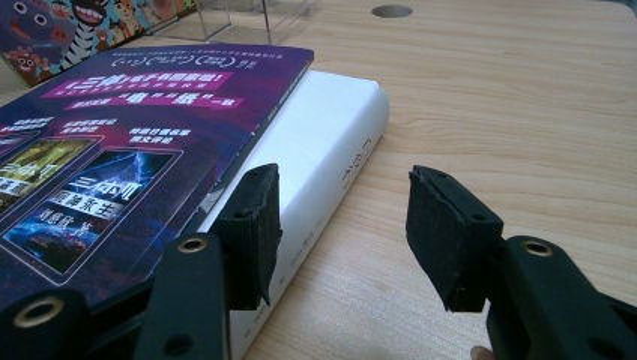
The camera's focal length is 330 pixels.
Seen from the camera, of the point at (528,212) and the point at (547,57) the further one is the point at (547,57).
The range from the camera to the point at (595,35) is 318mm.
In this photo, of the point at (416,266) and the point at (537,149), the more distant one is the point at (537,149).
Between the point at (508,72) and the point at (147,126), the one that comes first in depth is the point at (147,126).
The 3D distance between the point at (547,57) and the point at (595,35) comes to 78mm.
